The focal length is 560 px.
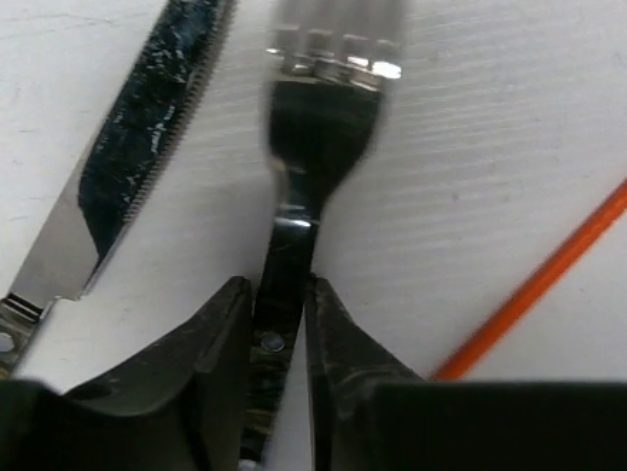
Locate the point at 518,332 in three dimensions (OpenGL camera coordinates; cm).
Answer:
(5.6, -2.6, -15.4)

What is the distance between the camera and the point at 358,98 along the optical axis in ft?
0.41

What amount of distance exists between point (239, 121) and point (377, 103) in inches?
1.28

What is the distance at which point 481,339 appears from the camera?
0.505ft

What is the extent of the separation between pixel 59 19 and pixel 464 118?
9.5 cm

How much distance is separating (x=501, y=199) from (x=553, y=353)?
50mm

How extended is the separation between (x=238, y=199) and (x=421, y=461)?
0.11m

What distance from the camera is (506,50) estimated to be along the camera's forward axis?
0.409 ft

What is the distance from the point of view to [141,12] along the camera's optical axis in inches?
4.78

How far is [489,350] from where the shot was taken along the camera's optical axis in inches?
6.17

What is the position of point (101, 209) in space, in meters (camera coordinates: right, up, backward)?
(-0.053, 0.006, -0.138)

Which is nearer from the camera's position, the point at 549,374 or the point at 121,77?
the point at 121,77

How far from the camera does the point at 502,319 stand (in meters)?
0.15

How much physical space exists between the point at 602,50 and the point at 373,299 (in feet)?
0.26

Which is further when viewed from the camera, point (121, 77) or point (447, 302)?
point (447, 302)

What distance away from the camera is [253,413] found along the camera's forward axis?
155 millimetres

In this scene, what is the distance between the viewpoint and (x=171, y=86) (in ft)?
0.41

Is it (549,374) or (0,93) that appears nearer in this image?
(0,93)

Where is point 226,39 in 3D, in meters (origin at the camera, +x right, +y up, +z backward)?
(-0.019, 0.044, -0.124)

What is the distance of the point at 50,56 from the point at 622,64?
13.0 cm

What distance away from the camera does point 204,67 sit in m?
0.13
